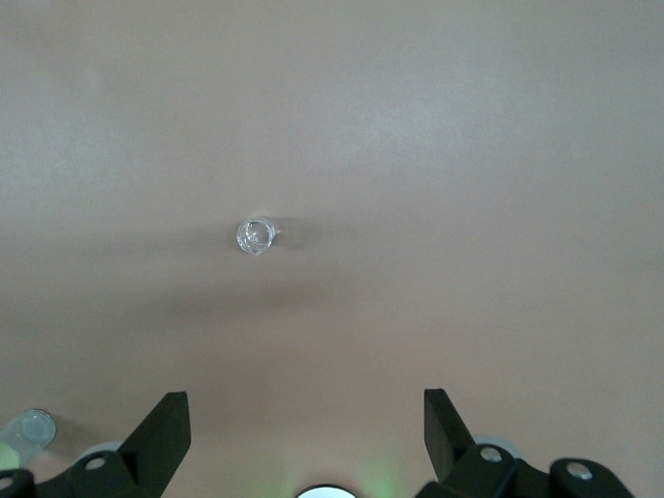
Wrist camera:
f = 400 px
**Please report the distance between the lens and the spot at pixel (x=581, y=156).
Options: 200 centimeters | 365 centimeters | 60 centimeters | 110 centimeters**
60 centimeters

**I'd like the distance from the camera to the spot at pixel (x=147, y=459).
Options: 3 centimeters | 12 centimeters | 4 centimeters | 7 centimeters**
12 centimeters

**the camera and the spot at pixel (x=101, y=335) less than 50 centimeters apart?
Options: No | Yes**
No

**How far is the spot at pixel (x=101, y=335) away from the spot at pixel (x=147, y=459)?
Options: 66 centimeters | 42 centimeters**
66 centimeters

**What's the camera depth reading for the spot at pixel (x=16, y=287)?
Options: 31 centimeters | 66 centimeters**
66 centimeters

**which one closer to camera, the spot at pixel (x=297, y=360) or the spot at pixel (x=438, y=65)?
Options: the spot at pixel (x=438, y=65) | the spot at pixel (x=297, y=360)**
the spot at pixel (x=438, y=65)

